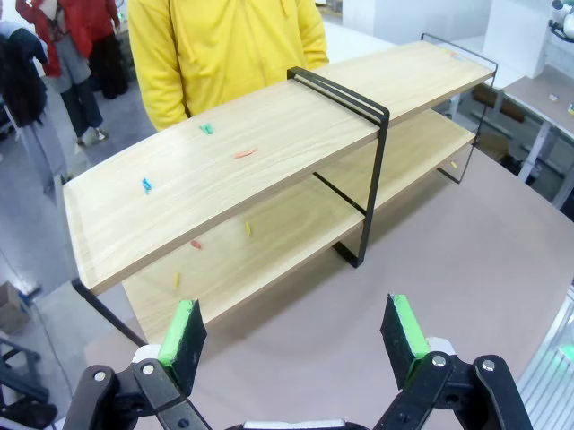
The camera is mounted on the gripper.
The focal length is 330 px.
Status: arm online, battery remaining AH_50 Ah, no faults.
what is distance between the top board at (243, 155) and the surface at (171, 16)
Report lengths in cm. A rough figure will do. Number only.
40
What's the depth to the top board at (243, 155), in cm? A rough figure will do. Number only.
38
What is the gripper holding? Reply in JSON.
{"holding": null}
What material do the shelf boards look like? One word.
Wood
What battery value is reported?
AH_50 Ah remaining
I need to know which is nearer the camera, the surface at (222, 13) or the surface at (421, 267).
surface at (222, 13)
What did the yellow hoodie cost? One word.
Unknown
